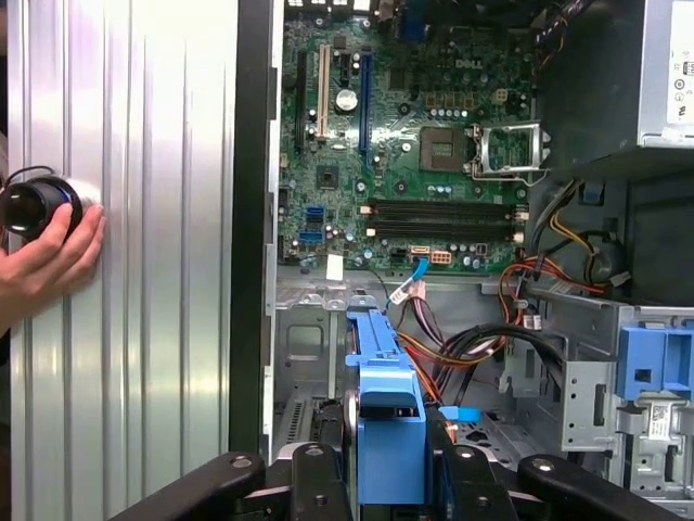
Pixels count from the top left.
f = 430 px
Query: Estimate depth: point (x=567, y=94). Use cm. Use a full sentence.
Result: From the lens, point (x=567, y=94) is about 36.4 cm away.
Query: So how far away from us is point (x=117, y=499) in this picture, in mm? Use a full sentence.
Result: Point (x=117, y=499) has a depth from the camera of 436 mm.
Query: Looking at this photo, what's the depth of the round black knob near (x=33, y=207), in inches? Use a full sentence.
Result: Measured from the camera, the round black knob near (x=33, y=207) is 14.8 in away.
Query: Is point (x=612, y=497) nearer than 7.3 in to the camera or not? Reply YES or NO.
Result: YES
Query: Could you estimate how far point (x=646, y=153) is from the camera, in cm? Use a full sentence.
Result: The camera is separated from point (x=646, y=153) by 29.3 cm.
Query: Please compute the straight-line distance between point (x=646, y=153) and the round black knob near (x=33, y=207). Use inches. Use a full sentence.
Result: As the crow flies, point (x=646, y=153) to the round black knob near (x=33, y=207) is 19.4 in.
